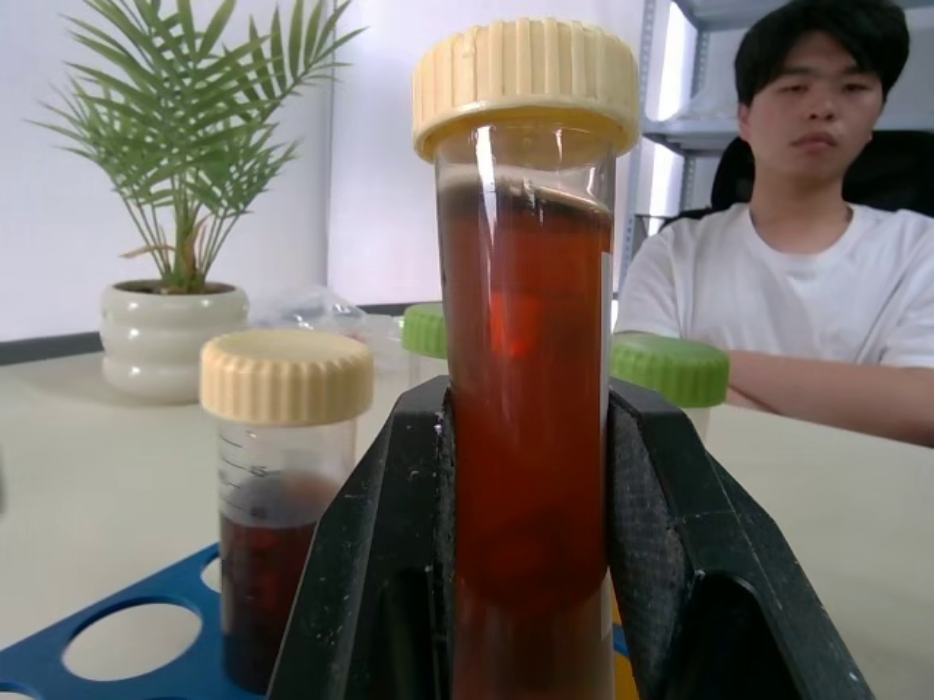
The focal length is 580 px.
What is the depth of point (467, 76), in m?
0.07
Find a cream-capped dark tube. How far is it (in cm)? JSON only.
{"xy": [527, 110], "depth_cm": 7.1}
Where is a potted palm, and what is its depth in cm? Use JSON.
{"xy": [172, 105], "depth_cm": 35.7}
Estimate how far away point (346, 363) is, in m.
0.12
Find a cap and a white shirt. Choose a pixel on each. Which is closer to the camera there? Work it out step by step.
Cap: pixel (264, 375), depth ≈ 10.7 cm
White shirt: pixel (708, 283), depth ≈ 81.7 cm
Depths: 10.7 < 81.7
Closer to the camera: cap
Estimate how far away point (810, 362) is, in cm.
69.9
